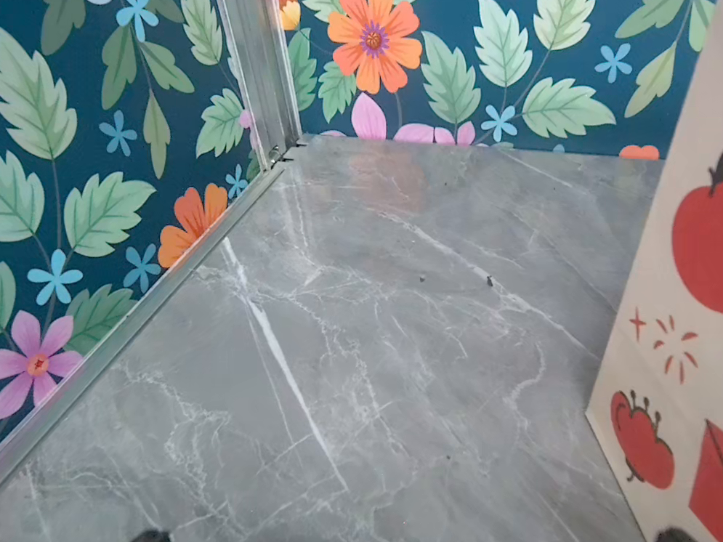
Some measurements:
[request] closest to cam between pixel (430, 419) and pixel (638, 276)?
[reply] Pretty sure it's pixel (638, 276).
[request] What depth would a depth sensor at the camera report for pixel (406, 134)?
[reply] 47.5 cm.
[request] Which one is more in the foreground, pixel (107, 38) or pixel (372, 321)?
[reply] That would be pixel (372, 321).
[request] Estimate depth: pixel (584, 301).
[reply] The depth is 26.1 cm.
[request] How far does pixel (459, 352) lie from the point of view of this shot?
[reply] About 24.6 cm from the camera.
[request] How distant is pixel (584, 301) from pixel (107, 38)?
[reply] Best guess: 34.4 cm.
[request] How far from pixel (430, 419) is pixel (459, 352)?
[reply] ~4.1 cm
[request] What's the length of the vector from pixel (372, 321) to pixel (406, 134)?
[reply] They're about 25.6 cm apart.
